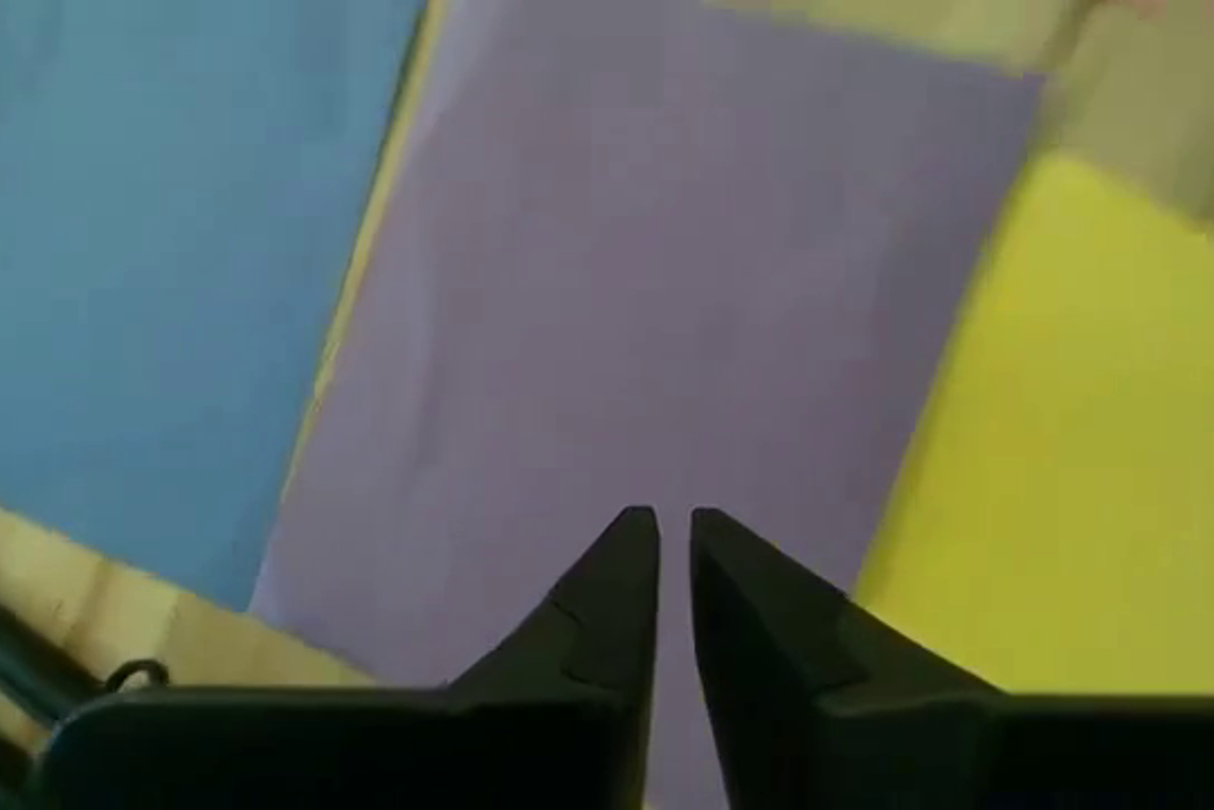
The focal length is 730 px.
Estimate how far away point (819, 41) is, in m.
0.271
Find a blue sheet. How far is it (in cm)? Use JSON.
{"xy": [169, 142], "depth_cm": 33.2}
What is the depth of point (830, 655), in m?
0.063
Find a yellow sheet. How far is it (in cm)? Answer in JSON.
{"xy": [1093, 554], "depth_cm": 25.5}
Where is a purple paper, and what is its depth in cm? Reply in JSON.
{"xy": [704, 187], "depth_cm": 28.0}
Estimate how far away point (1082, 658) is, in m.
0.256
